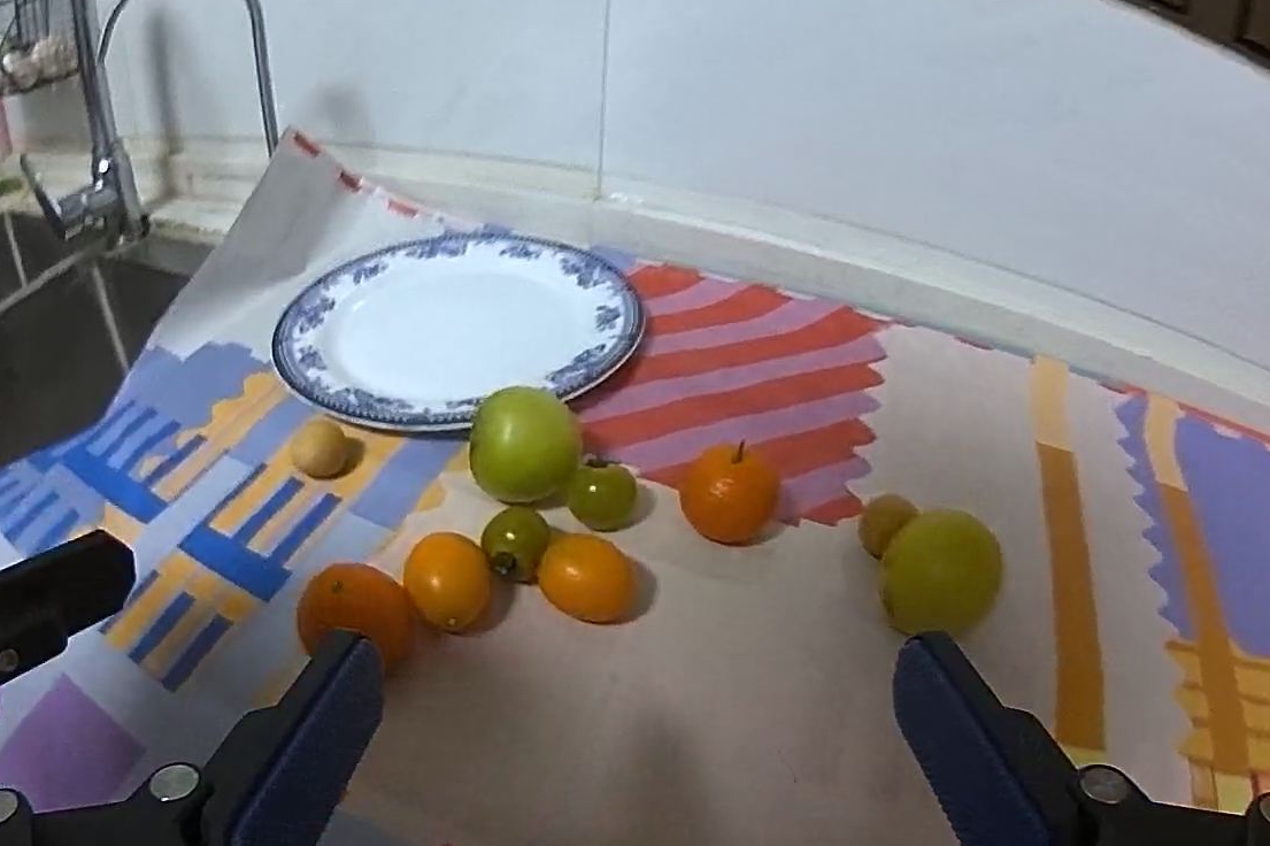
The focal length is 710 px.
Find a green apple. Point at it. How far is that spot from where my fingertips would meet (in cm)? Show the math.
Where the fingertips would meet: pixel (645, 629), depth ≈ 12.9 cm
Green apple: pixel (523, 438), depth ≈ 27.9 cm
Ahead = object depth - fingertip depth = 27.9 - 12.9 = 15.0 cm
Right of the fingertips ≈ -4.7 cm
Down from the fingertips ≈ -3.5 cm
Distance = √(ahead² + right² + down²) = √(15.0² + (-4.7)² + (-3.5)²) = 16.1 cm
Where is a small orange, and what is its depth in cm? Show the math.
Pixel: (446, 568)
Edge pixels: (447, 531), (447, 631)
Size in pixels = 631 - 531 = 100 px
Actual size ≈ 3.6 cm
Distance = focal length × actual size / size in pixels = 710 × 3.6 / 100 = 25.6 cm
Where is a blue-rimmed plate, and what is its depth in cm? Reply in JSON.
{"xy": [401, 340], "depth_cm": 39.6}
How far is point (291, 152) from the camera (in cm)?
43.5
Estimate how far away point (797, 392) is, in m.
0.381
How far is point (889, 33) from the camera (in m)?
0.341
